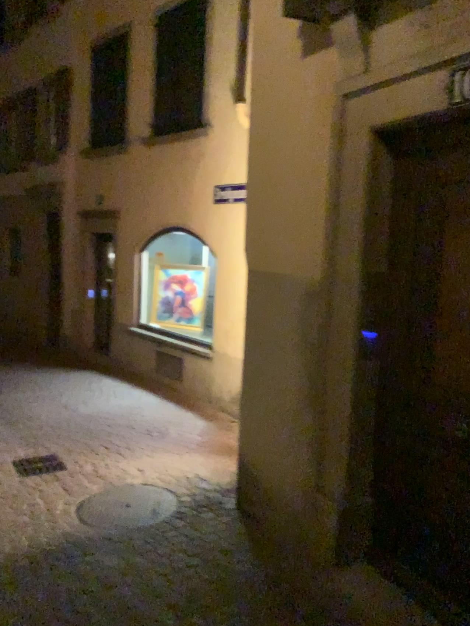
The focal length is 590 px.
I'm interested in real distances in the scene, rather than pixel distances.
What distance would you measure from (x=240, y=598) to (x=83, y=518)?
1.42 meters

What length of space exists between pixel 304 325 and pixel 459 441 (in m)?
1.08

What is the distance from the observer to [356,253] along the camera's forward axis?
9.96 ft

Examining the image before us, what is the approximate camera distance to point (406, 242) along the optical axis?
2.98 metres

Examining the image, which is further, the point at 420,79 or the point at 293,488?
the point at 293,488

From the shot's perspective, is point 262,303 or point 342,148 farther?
point 262,303

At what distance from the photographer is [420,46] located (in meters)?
2.64

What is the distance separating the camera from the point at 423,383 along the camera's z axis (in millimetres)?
2966

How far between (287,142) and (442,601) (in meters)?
2.66

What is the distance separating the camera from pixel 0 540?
3.62 m

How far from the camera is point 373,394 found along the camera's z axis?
312 cm

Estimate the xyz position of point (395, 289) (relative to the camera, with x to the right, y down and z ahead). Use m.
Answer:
(0.81, -0.12, 3.02)

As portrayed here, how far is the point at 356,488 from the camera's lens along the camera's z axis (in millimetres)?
3224

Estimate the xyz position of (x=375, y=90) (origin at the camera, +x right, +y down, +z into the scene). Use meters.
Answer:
(0.69, -1.09, 2.90)

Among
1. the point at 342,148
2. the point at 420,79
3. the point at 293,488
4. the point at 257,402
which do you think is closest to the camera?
the point at 420,79

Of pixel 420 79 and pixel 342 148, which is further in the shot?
pixel 342 148

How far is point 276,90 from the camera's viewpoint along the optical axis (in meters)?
3.77

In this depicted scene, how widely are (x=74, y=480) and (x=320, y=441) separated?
2287mm

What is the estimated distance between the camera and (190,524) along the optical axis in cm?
392

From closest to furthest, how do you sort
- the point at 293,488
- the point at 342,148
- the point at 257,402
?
1. the point at 342,148
2. the point at 293,488
3. the point at 257,402

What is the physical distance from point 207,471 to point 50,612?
2140mm

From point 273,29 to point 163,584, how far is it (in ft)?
11.1

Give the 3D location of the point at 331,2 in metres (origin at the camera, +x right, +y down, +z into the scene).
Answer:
(0.50, -1.59, 3.02)
